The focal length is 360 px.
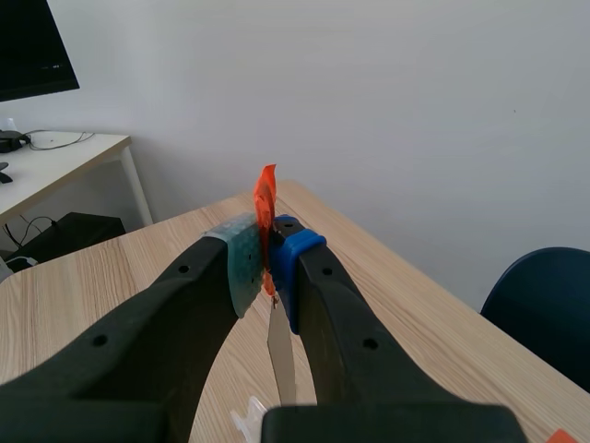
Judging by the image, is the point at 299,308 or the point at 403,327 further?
the point at 403,327

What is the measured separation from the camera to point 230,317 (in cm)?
10.7

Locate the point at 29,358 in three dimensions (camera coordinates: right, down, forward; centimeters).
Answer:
(-37.2, 19.1, 48.8)

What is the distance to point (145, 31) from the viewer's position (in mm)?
948

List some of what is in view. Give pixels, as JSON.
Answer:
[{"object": "plate", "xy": [279, 355]}]

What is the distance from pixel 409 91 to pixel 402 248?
48.8cm

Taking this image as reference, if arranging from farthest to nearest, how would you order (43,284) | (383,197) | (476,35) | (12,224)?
(12,224) → (383,197) → (476,35) → (43,284)

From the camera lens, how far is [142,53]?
0.984m

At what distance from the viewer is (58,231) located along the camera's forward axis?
3.904ft

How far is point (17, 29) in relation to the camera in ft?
2.901

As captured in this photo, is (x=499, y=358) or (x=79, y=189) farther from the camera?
(x=79, y=189)

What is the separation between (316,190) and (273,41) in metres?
0.430

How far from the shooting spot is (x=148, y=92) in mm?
1050

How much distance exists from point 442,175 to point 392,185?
13.5 centimetres

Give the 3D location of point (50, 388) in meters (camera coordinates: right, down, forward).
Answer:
(-0.037, 0.025, 0.052)

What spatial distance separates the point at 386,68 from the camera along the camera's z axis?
0.856 m

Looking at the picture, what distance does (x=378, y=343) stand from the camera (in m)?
0.064

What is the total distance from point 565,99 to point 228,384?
880 mm
